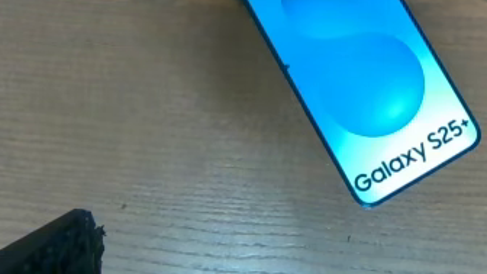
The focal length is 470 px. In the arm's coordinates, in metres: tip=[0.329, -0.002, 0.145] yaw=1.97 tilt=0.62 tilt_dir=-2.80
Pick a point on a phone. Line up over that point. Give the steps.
Phone: pixel (393, 121)
Where the gripper would land: (288, 184)
Offset right in the image ≈ 0.054 m
Offset up in the image ≈ 0.034 m
Image right, in the arm's axes = (cos(yaw), sin(yaw)) = (cos(1.97), sin(1.97)) = (-0.389, 0.921)
Image up, in the arm's axes = (-sin(yaw), cos(yaw)) = (-0.921, -0.389)
Move = offset right × image right + offset up × image up = 0.054 × (-0.389, 0.921) + 0.034 × (-0.921, -0.389) = (-0.052, 0.037) m
Goal = tip + move = (0.329, -0.002) + (-0.052, 0.037) = (0.277, 0.035) m
Length of the move = √((-0.052)² + 0.037²) = 0.064 m
Already lined up (within 0.02 m)? 0.064 ≥ 0.02, so no
